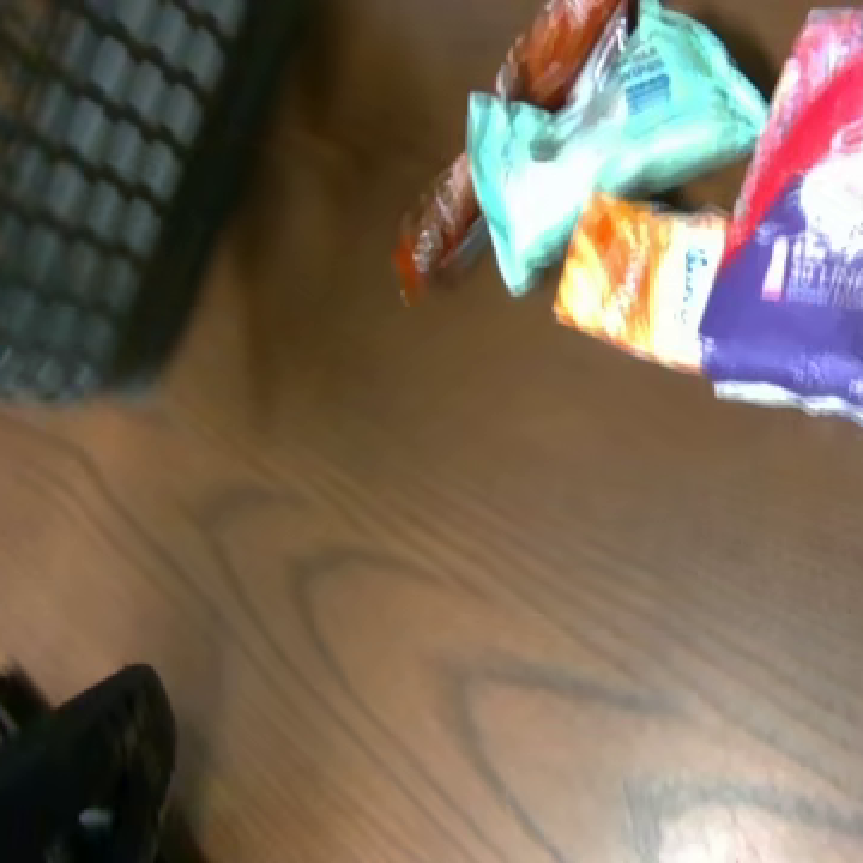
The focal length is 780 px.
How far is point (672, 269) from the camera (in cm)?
27.0
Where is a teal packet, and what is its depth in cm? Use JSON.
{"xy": [665, 116], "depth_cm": 29.0}
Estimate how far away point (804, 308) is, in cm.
22.3
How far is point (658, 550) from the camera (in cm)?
29.3
